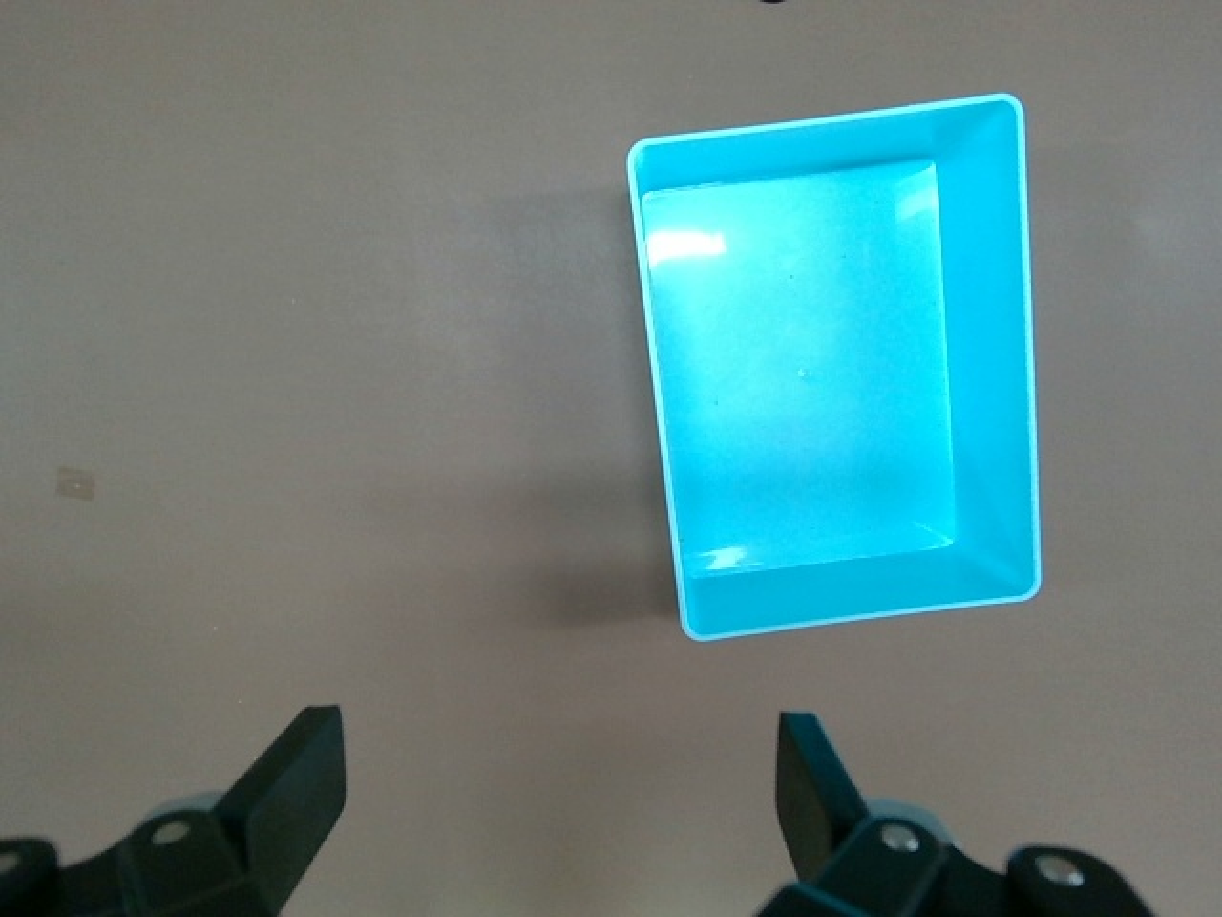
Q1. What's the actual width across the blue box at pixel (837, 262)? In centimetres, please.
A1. Approximately 25.4 cm.

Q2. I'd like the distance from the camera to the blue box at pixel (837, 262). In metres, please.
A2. That's 0.551 m.

